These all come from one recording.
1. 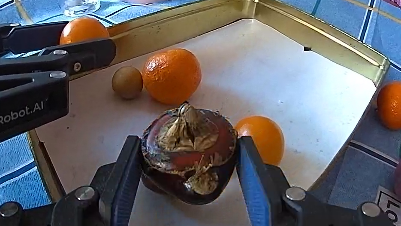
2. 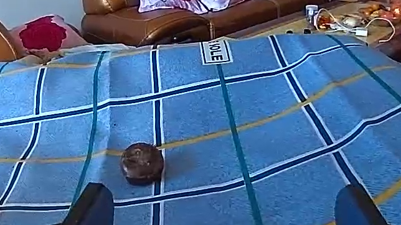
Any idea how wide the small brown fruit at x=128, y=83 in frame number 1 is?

1.0 in.

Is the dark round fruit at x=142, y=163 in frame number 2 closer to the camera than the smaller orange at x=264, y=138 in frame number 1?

No.

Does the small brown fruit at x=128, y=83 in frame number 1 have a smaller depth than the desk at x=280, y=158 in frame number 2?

Yes.

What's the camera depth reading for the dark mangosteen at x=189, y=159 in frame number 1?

3.9 in.

